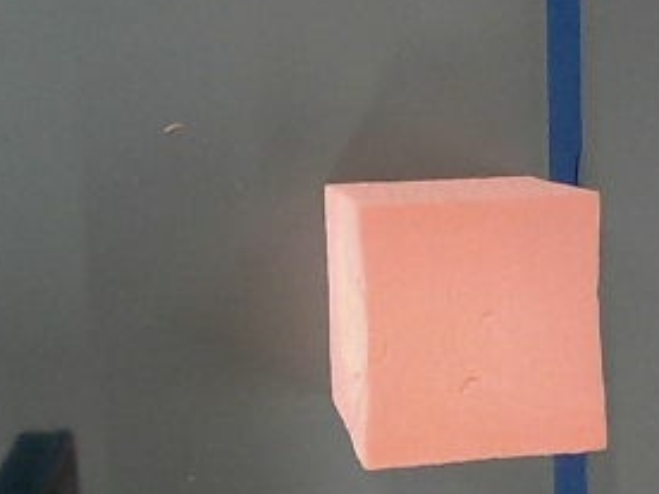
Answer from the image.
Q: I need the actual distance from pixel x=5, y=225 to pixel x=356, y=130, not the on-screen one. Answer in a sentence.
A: Going straight from pixel x=5, y=225 to pixel x=356, y=130 covers 99 mm.
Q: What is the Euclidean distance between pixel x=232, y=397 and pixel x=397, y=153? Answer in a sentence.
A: In the real scene, pixel x=232, y=397 and pixel x=397, y=153 are separated by 82 mm, point to point.
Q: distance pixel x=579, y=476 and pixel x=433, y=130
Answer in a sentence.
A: The segment joining pixel x=579, y=476 and pixel x=433, y=130 has a length of 111 mm.
